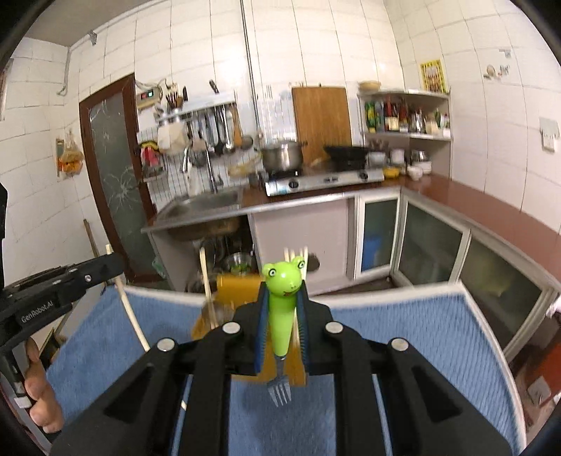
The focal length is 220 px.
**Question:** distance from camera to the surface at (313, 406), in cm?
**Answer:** Close to 24.1 cm.

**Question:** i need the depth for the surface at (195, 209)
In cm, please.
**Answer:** 117.2 cm or so.

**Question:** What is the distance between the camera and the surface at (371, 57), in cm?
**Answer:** Roughly 126.0 cm.

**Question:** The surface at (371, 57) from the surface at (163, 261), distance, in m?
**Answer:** The distance is about 2.199 m.

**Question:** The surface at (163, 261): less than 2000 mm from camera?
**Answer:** Yes.

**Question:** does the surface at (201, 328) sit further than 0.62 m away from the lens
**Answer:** No.

